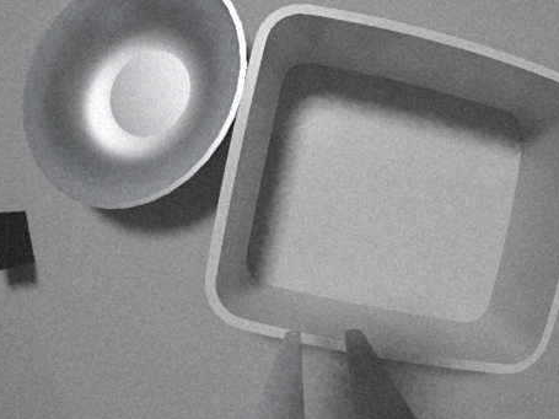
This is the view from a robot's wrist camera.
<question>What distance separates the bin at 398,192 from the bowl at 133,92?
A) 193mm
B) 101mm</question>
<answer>A</answer>
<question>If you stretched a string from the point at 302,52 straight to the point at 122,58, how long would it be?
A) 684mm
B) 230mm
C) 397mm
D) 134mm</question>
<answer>D</answer>
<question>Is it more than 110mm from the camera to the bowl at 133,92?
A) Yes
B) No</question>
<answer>A</answer>
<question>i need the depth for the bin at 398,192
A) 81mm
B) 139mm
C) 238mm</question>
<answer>C</answer>
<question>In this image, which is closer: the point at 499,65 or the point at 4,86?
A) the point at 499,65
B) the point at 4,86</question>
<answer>A</answer>
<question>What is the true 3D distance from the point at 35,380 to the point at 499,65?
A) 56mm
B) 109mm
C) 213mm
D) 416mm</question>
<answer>D</answer>
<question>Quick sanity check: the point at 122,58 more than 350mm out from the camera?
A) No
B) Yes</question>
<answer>A</answer>
